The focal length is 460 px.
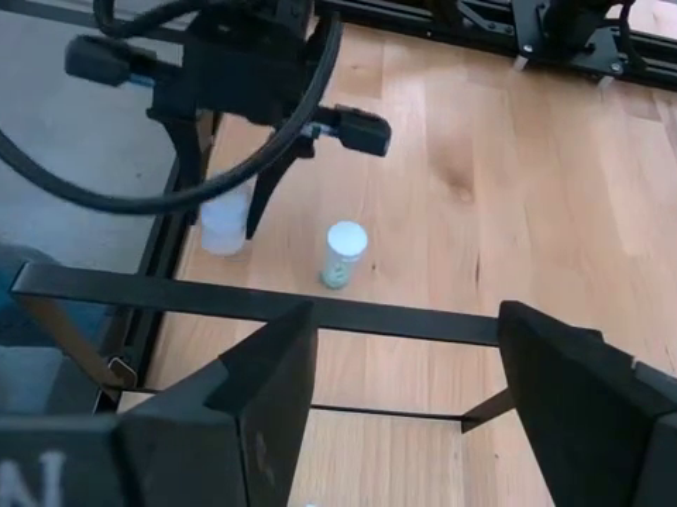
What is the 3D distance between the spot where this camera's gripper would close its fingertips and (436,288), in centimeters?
26.6

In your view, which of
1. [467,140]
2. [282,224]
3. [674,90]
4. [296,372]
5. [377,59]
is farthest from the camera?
[674,90]

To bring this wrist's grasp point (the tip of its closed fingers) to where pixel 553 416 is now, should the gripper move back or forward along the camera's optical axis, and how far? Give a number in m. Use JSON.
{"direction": "back", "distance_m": 0.031}

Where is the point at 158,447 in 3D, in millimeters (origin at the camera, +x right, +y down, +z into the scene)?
(-17, 18, 44)

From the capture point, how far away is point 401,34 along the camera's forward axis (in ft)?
1.673

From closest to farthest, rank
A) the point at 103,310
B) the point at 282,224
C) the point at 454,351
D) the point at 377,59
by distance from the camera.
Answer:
1. the point at 103,310
2. the point at 454,351
3. the point at 282,224
4. the point at 377,59

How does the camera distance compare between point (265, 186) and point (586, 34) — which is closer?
point (265, 186)

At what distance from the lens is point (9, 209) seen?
1223 mm

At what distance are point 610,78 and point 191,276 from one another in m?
0.504

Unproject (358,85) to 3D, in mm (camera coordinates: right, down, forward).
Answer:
(21, -171, 463)

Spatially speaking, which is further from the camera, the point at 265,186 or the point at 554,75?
the point at 554,75

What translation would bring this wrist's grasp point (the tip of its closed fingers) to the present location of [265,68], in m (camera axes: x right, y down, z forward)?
(-0.048, -0.103, 0.100)

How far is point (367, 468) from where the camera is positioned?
255 millimetres

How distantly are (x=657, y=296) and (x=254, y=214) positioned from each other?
35.8 cm

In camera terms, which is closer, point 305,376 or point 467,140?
point 305,376

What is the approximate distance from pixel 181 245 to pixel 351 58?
0.892ft

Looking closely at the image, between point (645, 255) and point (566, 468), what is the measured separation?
1.379 feet

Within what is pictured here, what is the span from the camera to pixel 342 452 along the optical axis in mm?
257

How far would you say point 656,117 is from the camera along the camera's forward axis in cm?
50.6

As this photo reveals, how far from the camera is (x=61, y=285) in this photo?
0.463 ft

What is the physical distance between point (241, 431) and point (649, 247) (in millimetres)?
470

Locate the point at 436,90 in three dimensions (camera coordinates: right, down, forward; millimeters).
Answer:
(104, -172, 475)

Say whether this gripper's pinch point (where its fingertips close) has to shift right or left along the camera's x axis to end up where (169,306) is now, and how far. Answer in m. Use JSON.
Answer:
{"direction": "left", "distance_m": 0.067}

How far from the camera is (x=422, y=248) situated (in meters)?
0.383

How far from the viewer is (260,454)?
0.075m

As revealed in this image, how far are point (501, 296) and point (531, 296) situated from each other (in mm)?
27

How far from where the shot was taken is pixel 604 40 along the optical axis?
1.696 feet
